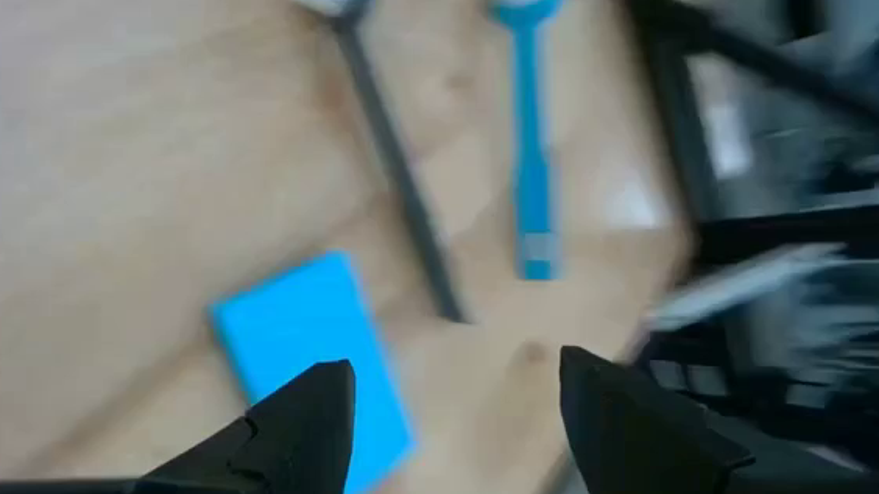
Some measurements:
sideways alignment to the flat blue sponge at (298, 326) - Left by 5.5 cm
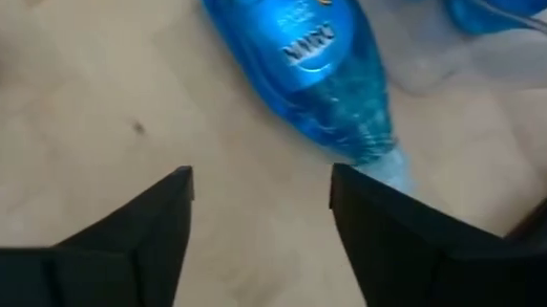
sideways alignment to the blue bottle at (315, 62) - Right by 3.5 cm
